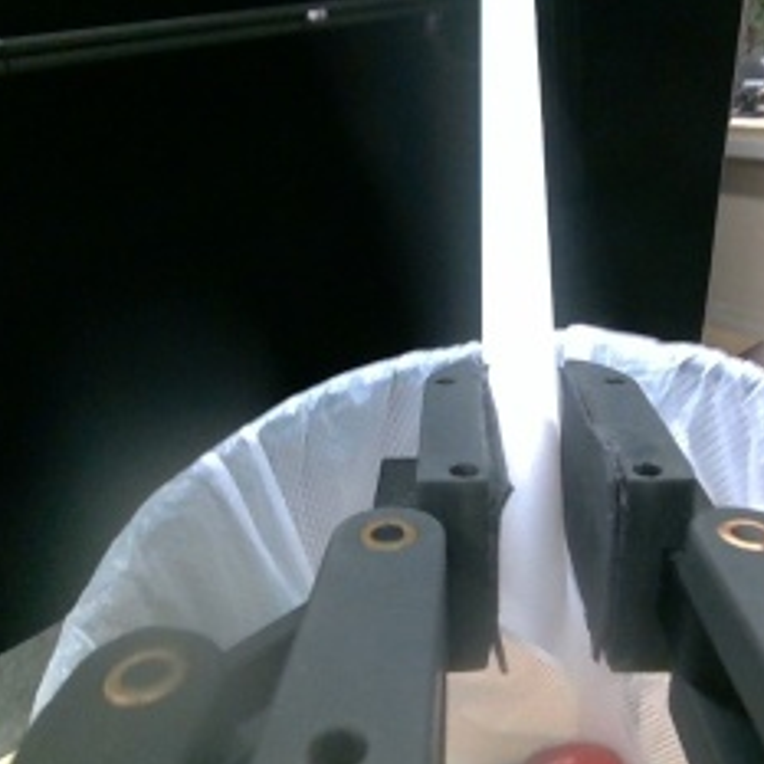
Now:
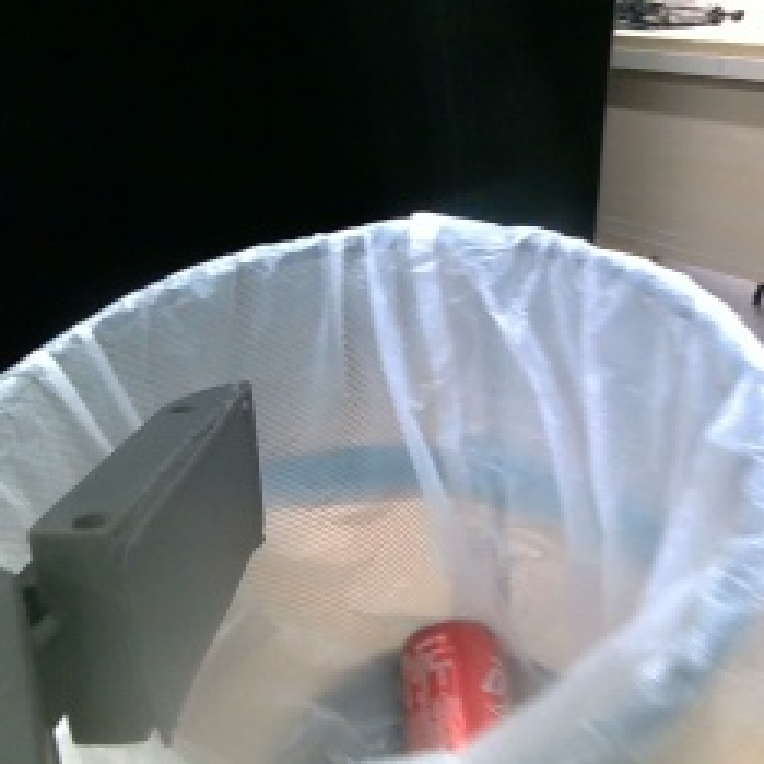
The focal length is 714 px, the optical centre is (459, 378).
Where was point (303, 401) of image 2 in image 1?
hidden
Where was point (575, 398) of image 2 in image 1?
hidden
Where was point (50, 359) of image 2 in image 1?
[220, 461]
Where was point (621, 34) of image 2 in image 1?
[733, 126]
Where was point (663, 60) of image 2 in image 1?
out of view
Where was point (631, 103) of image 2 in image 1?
[741, 190]
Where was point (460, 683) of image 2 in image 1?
out of view
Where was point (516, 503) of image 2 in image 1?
hidden
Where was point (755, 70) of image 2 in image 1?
out of view
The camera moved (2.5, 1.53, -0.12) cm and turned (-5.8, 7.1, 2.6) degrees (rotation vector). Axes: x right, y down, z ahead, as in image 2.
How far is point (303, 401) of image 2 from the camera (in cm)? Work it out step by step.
In image 1: hidden, so can't triangulate
Depth ≈ 31.1 cm
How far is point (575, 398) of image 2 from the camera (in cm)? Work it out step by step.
In image 1: hidden, so can't triangulate
Depth ≈ 27.0 cm
